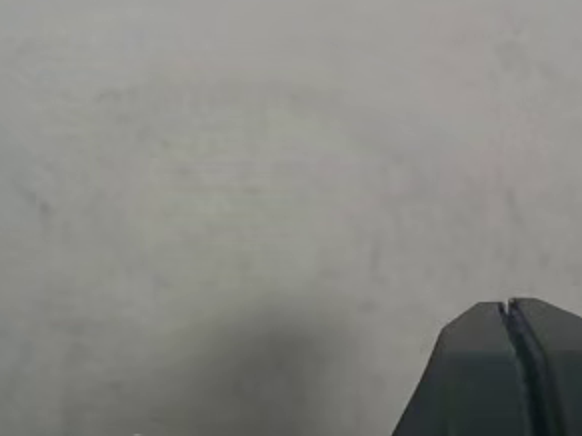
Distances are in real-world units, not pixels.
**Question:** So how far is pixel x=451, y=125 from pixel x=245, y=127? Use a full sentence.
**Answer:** The straight-line distance between pixel x=451, y=125 and pixel x=245, y=127 is 55 millimeters.

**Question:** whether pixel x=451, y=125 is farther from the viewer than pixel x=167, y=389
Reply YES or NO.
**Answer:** YES.

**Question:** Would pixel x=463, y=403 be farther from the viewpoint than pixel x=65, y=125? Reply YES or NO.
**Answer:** NO.

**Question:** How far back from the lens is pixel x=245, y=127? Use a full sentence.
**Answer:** From the viewpoint of this photo, pixel x=245, y=127 is 165 millimeters away.

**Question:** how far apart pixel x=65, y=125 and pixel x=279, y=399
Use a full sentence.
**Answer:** Measured point to point, pixel x=65, y=125 and pixel x=279, y=399 are 62 millimeters apart.

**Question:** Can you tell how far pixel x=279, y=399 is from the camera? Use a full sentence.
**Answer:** Judging by eye, pixel x=279, y=399 is 134 millimeters from the camera.

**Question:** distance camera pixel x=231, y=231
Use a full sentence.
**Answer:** Relative to the camera, pixel x=231, y=231 sits at a depth of 149 millimeters.

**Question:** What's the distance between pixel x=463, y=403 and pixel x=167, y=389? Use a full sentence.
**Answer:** The 3D distance between pixel x=463, y=403 and pixel x=167, y=389 comes to 68 millimeters.

